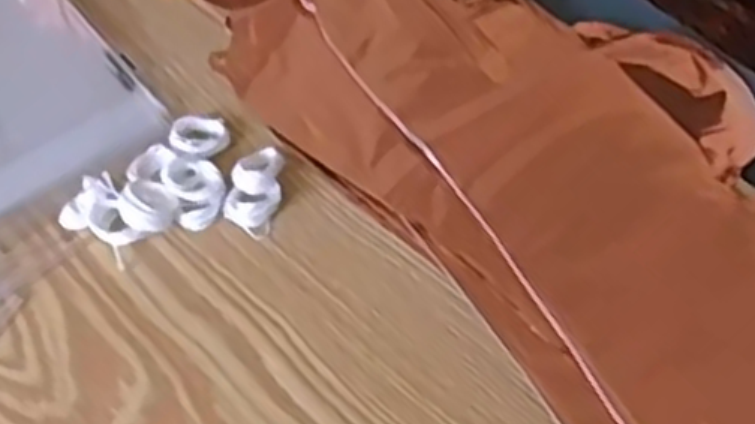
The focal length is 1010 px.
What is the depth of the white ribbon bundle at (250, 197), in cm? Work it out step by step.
Opposite edges: (271, 146), (249, 235)
Real size ≈ 4.5 cm
Size in pixels = sqrt((271 - 249)^2 + (235 - 146)^2) = 92 px
Distance from the camera = focal length * real size / size in pixels = 1010 * 4.5 / 92 = 49.4 cm
